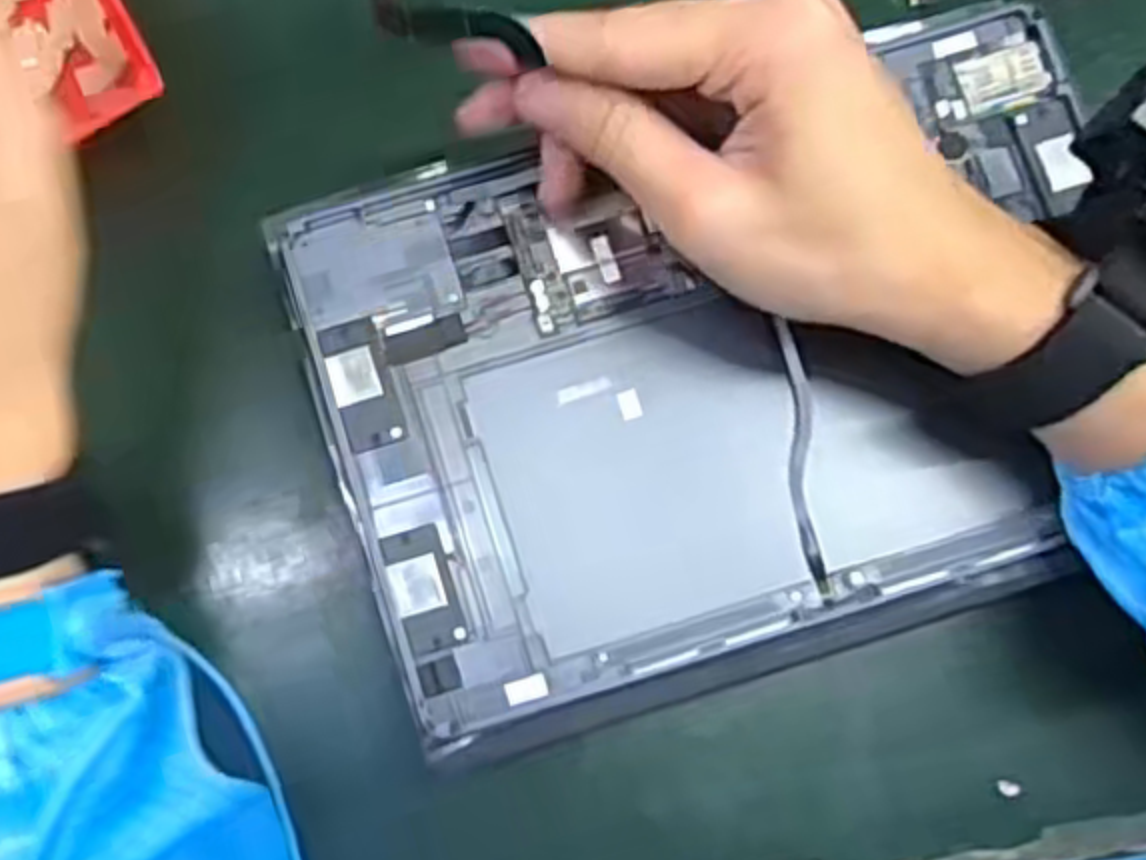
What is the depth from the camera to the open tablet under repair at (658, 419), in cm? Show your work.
Edges: (315, 415), (1084, 181)
Actual span across the line of sight ≈ 25.1 cm
Apparent span = √((1084 − 315)² + (415 − 181)²) = 804 px
Focal length ≈ 1160 px
Depth = focal length × actual span ÷ apparent span = 1160 × 25.1 ÷ 804 = 36.2 cm
